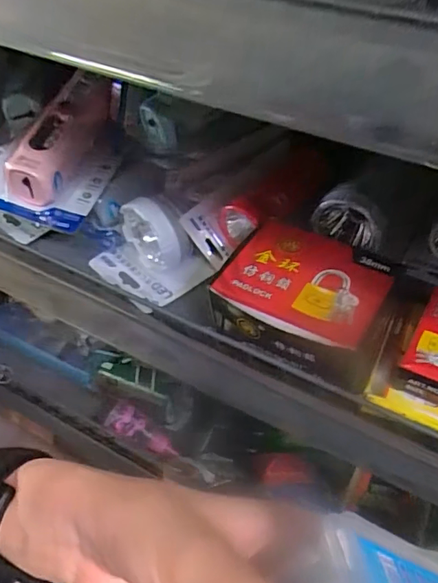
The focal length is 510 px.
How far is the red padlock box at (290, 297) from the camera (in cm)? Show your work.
Endpoints: (215, 277), (378, 354)
Physical size ≈ 13.1 cm
Apparent size = √((378 - 215)² + (354 - 277)²) = 180 px
Distance = focal length × physical size / apparent size = 510 × 13.1 / 180 = 37.1 cm
